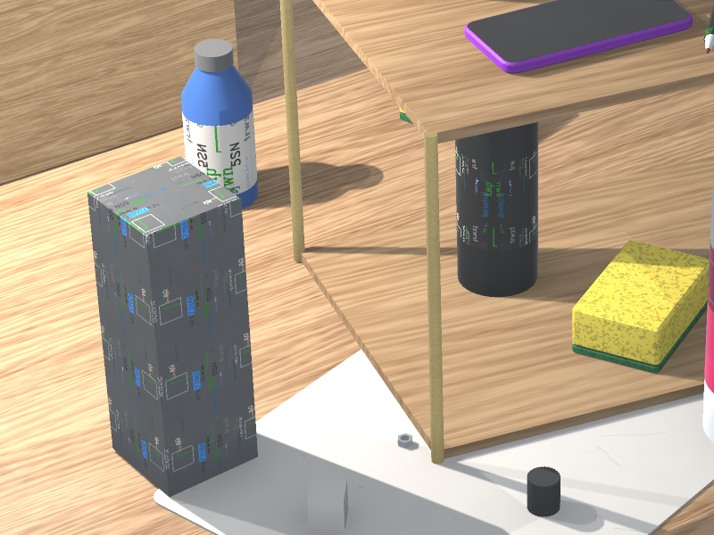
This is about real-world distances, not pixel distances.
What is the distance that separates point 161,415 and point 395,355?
0.736 feet

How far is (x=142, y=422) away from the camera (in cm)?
185.4

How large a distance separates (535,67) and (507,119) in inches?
2.58

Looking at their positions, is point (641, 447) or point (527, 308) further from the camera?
point (527, 308)

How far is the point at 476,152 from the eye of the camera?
1.98 metres

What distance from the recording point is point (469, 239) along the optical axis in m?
2.02

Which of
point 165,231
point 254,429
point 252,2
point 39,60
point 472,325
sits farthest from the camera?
point 252,2

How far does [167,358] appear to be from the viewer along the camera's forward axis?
1805mm

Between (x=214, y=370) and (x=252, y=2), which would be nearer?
(x=214, y=370)

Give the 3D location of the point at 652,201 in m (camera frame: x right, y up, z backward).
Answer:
(0.230, 0.052, -2.150)

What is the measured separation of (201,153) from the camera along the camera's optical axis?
2.15 metres

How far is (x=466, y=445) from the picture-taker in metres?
1.89

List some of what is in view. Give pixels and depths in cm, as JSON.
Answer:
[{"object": "sponge", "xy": [641, 307], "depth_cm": 195.5}, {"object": "box", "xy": [174, 324], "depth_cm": 179.6}]

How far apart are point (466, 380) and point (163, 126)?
1.66 metres

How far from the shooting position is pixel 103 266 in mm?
1817

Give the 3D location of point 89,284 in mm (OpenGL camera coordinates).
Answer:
(-202, -13, -2093)

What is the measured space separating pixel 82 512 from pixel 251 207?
403 millimetres

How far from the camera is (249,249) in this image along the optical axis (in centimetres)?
212.8
